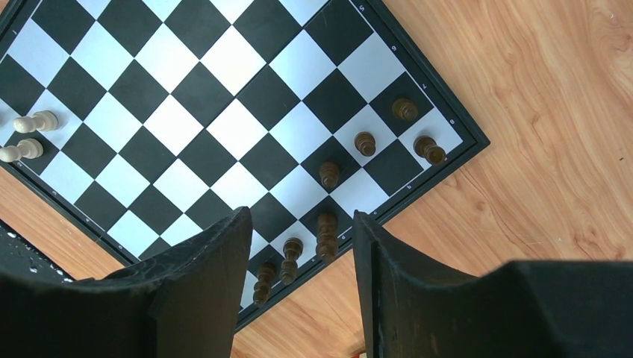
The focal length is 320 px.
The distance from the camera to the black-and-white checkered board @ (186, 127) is 25.4 centimetres.
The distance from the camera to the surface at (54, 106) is 25.4 centimetres.
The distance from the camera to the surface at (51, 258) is 33.0 centimetres.
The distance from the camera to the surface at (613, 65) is 24.2 centimetres.
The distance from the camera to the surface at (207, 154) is 26.1 centimetres.
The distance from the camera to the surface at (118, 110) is 25.2 centimetres.
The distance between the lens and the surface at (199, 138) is 25.6 centimetres.
